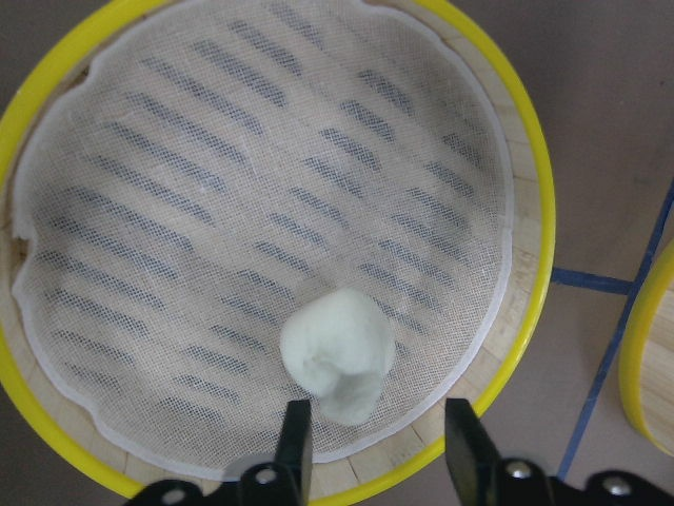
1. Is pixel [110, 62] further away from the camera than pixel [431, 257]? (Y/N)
N.
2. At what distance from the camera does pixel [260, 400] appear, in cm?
About 23 cm.
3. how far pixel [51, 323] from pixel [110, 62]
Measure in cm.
About 10 cm.
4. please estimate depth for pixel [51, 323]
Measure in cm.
About 18 cm.
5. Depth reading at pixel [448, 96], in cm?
About 21 cm.
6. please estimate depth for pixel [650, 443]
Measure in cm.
About 38 cm.
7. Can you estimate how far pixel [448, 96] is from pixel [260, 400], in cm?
About 16 cm.
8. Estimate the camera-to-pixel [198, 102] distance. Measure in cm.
About 18 cm.
